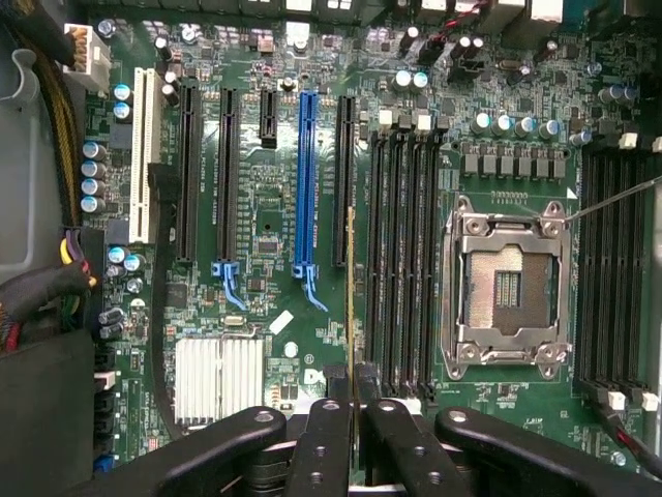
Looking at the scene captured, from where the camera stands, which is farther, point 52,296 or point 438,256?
point 438,256

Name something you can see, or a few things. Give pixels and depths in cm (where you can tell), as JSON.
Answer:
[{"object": "silver heatsink", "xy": [214, 378], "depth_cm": 21.0}, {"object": "open CPU socket", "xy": [507, 285], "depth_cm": 23.0}, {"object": "motherboard", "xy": [260, 206], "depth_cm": 21.8}, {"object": "ram", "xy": [352, 295]}]

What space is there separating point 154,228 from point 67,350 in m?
0.07

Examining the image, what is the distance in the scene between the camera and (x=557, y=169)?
227 millimetres

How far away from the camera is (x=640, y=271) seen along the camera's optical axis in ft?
0.77

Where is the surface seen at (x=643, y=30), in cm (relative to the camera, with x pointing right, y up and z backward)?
(18.6, 13.2, -24.0)

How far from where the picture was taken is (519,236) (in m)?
0.23

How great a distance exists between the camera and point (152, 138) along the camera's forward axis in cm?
20.0

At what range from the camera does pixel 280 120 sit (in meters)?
0.22

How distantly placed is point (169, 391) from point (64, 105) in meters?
0.15

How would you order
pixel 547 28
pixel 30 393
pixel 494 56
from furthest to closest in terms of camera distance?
pixel 494 56 > pixel 547 28 > pixel 30 393

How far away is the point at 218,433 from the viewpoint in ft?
0.30

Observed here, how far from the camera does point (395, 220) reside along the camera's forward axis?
222mm

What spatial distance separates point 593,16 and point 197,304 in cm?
27.4

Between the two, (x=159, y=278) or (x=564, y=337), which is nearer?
(x=159, y=278)

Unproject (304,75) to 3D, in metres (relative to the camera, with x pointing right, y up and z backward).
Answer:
(-0.014, 0.096, -0.219)

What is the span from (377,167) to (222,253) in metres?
0.09

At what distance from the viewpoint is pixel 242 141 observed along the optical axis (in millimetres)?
216
